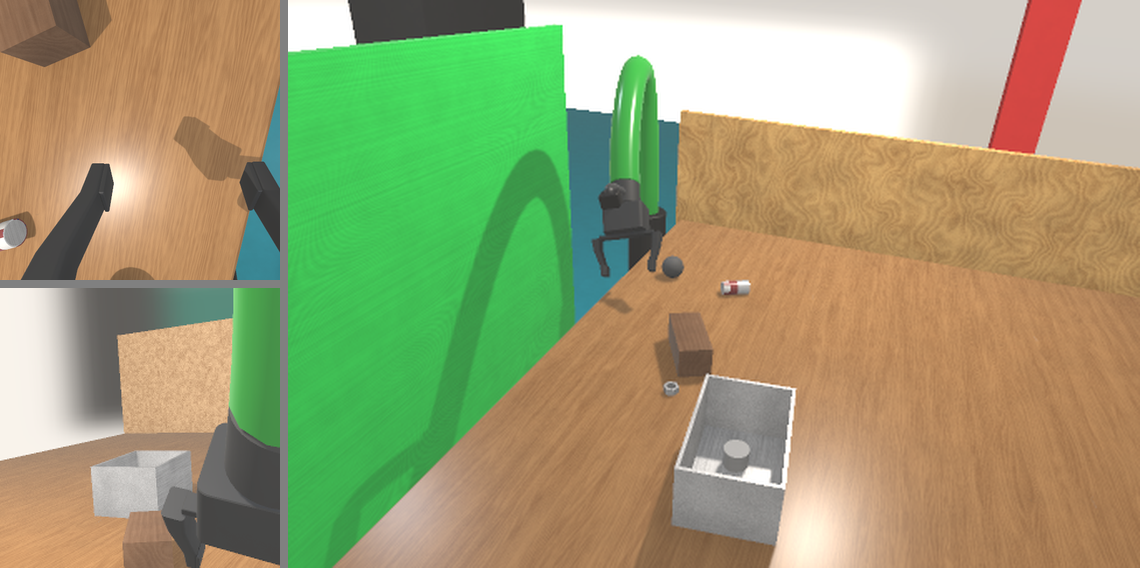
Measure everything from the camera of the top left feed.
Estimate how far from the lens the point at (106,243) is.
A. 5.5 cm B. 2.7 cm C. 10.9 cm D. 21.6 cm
D
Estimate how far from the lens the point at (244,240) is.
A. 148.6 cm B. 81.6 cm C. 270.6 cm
B
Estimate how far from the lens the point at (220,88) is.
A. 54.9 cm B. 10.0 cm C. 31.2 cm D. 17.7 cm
D
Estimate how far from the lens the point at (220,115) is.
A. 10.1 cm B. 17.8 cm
B
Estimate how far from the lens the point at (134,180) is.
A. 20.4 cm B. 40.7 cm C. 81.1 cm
A
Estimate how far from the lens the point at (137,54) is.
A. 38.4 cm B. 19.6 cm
B
